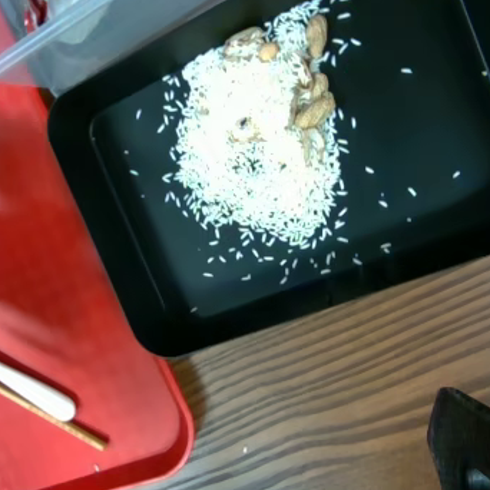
the black tray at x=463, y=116 offset left or right of the fingertips: 151 millimeters right
the black tray forward distance from tips along the tool axis: 208 millimeters
EE vertical move in image to aim at the black tray: up
